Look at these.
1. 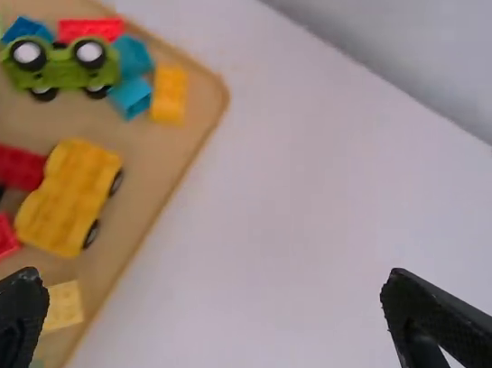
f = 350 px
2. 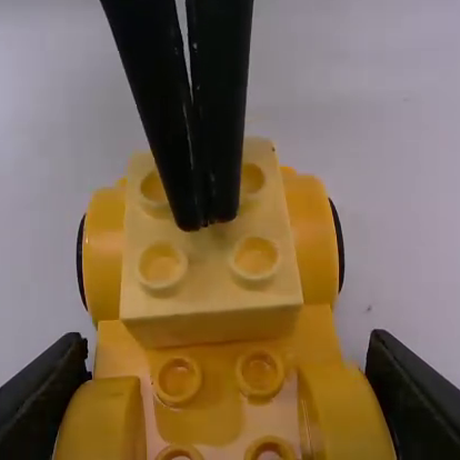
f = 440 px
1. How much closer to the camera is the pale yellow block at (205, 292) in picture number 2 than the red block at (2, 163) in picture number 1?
0.214 m.
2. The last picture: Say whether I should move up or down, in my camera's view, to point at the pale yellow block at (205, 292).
Up.
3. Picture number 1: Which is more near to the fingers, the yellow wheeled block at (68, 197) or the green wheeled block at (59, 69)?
The yellow wheeled block.
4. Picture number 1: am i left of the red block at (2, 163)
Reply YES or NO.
NO.
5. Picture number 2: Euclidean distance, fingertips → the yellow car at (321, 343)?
0.021 m.
